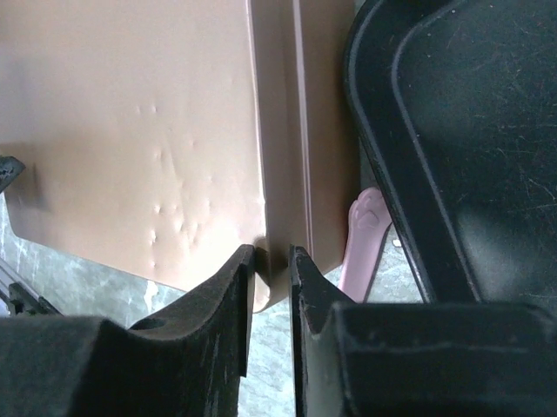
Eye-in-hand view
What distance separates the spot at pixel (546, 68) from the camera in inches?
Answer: 5.5 in
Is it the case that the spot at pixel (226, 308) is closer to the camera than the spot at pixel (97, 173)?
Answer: yes
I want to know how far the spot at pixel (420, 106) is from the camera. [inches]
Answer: 6.8 in
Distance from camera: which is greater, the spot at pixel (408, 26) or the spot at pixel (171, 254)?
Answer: the spot at pixel (171, 254)
